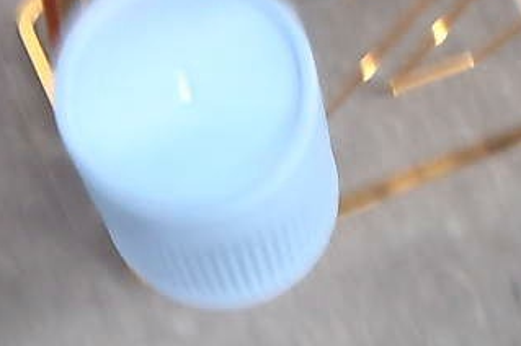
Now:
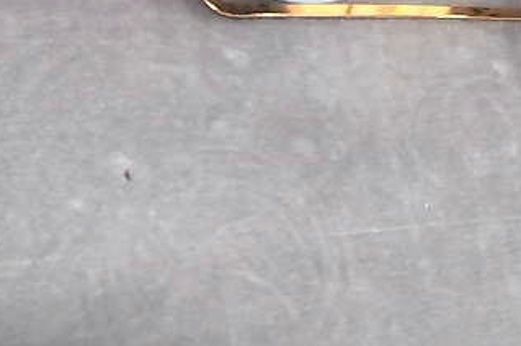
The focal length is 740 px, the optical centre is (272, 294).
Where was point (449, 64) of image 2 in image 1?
[400, 246]
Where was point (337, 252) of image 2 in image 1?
out of view
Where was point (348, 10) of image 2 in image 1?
hidden
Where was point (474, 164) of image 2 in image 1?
out of view
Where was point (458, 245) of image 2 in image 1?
out of view
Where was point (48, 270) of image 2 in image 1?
out of view
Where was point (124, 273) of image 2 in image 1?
out of view
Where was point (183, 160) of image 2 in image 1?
out of view
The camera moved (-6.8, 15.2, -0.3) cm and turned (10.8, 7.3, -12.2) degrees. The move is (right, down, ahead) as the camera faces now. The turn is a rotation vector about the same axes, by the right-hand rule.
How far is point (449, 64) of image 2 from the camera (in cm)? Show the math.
Same point in image 1: (400, 246)
Lens distortion: small
Without the rotation = (400, 246) rotated by (-10.8, -7.3, 12.2) degrees = (298, 403)
Parallax in y = 403 − 64 = 339 px
Pixels from centre = 403 − 294 = 109 px
Depth = (focal length × move down − pixels from centre × move ahead) / parallax = (740 × 15.2 − 109 × (-0.3)) / 339 = (11248 − (-32.7)) / 339 = 11280.7 / 339 = 33.3 cm
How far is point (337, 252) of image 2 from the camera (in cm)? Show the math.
Same point in image 1: out of view, so can't triangulate
Depth by eye ≈ 28.7 cm
